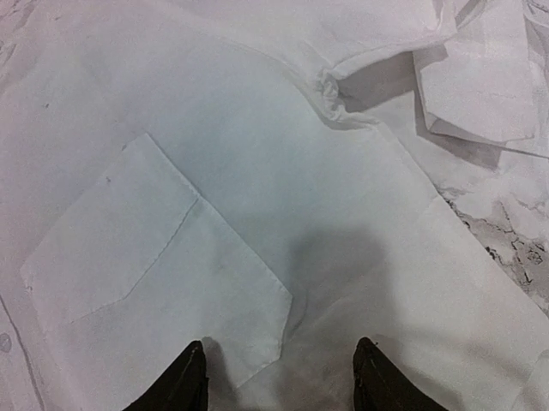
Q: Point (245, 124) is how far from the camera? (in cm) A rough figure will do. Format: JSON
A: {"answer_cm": 12}
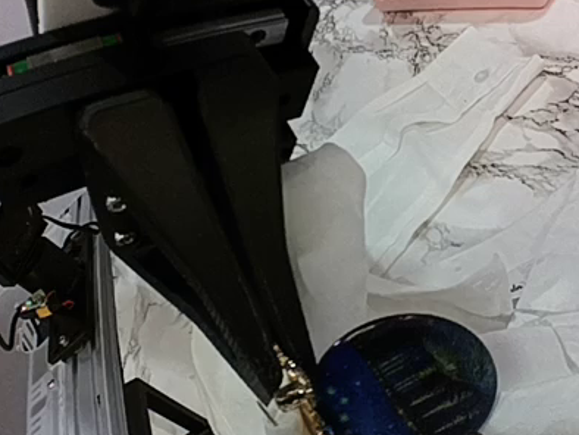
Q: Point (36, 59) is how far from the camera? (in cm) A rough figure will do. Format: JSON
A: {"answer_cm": 11}
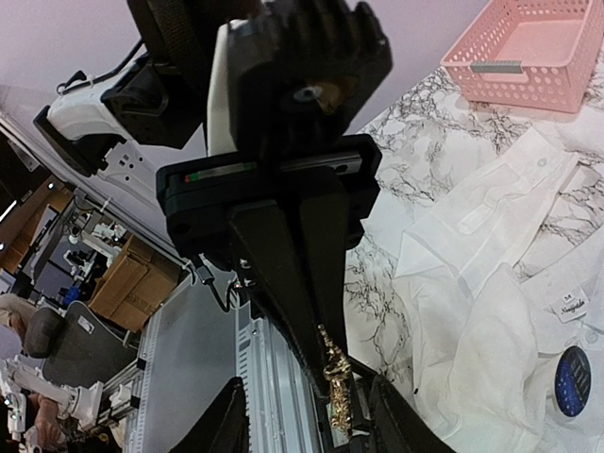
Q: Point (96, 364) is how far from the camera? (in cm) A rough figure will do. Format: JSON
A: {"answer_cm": 124}
